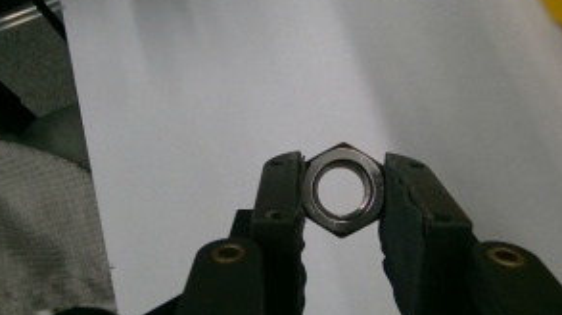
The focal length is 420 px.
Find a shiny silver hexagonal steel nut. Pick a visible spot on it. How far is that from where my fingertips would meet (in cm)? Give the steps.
Where the fingertips would meet: at (333, 179), depth: about 11.2 cm
Shiny silver hexagonal steel nut: at (342, 158), depth: about 9.5 cm
Forward = object depth - fingertip depth = 9.5 - 11.2 = -1.7 cm
Right of the fingertips: about 0.1 cm
Down from the fingertips: about -0.6 cm
Straight-line distance = sqrt(forward^2 + right^2 + down^2) = sqrt((-1.7)^2 + 0.1^2 + (-0.6)^2) = 1.8 cm
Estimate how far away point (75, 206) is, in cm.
35.6
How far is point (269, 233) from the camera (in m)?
0.07
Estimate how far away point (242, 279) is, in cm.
6.3
